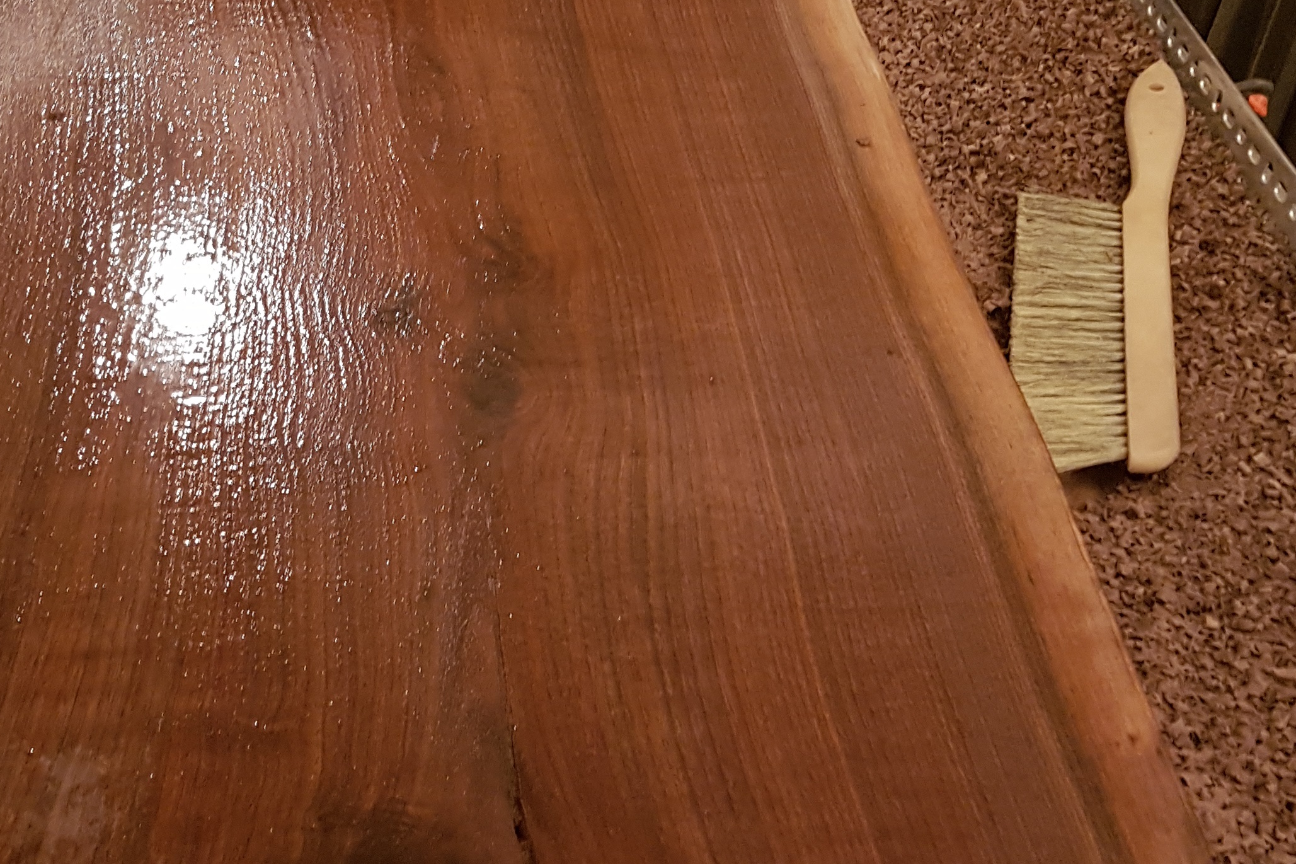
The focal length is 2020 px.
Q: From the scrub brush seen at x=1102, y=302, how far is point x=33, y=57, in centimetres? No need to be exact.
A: It comes to 68 centimetres.
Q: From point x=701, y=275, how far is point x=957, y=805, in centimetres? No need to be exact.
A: It comes to 33 centimetres.
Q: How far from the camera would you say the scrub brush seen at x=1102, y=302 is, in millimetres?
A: Its depth is about 1263 millimetres.
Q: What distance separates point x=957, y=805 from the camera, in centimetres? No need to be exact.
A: It's about 93 centimetres away.
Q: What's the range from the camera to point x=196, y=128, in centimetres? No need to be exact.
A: Depth: 119 centimetres.
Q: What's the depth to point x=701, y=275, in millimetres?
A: Maybe 1110 millimetres.
